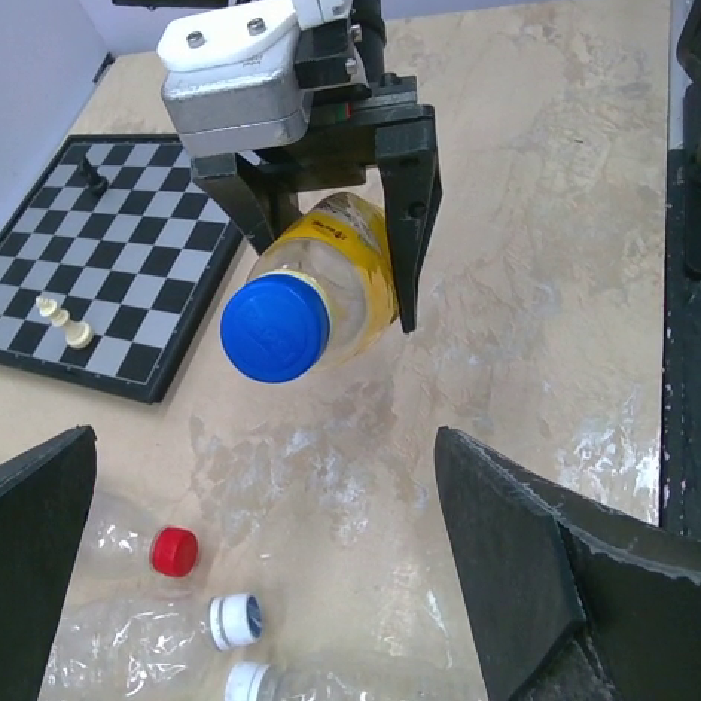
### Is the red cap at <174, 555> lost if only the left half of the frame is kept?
no

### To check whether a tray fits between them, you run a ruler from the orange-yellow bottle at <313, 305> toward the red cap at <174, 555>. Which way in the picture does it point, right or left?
left

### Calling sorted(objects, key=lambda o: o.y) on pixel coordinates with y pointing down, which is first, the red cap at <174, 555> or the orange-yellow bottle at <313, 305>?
the orange-yellow bottle

